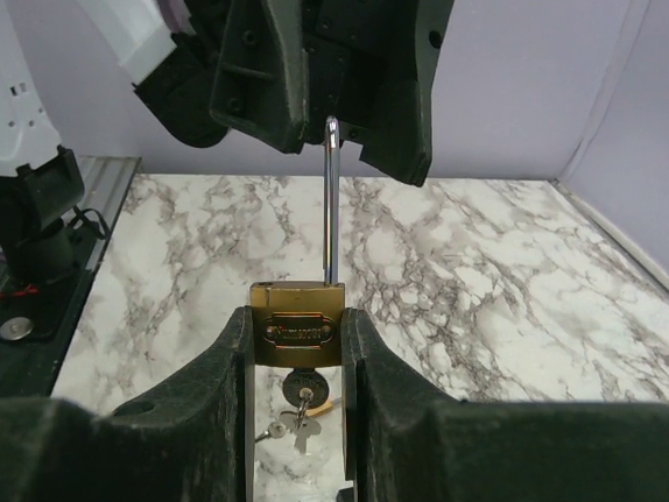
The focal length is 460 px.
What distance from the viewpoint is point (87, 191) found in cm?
64.9

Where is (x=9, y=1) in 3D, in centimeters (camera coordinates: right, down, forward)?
(-41.9, -32.2, 58.4)

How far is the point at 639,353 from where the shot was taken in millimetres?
506

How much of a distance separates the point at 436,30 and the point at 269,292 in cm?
15.0

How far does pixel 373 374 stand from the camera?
0.089m

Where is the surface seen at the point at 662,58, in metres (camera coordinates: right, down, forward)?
(0.463, -0.271, 0.655)

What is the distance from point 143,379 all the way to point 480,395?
0.317 metres

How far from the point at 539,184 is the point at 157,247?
2.107 feet

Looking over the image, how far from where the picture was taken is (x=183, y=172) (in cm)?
76.2

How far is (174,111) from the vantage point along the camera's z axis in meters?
0.316

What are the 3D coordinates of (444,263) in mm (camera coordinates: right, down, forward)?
(143, 17, 600)

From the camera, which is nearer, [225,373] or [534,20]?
[225,373]

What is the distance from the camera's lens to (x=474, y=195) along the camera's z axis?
758mm

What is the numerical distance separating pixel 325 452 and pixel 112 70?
59.8 centimetres

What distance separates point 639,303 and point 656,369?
0.115 metres

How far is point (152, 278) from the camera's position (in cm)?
52.0

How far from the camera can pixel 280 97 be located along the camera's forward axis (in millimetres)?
169

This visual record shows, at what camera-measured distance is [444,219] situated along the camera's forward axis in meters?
0.688

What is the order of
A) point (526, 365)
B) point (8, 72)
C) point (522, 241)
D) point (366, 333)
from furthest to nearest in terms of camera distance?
point (522, 241) > point (526, 365) > point (8, 72) > point (366, 333)

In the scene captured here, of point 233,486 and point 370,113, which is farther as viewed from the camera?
point 370,113

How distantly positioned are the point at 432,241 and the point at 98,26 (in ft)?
1.533

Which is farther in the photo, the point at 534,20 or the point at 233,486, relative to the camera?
the point at 534,20

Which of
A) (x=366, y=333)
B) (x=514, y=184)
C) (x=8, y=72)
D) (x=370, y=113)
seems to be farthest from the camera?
(x=514, y=184)
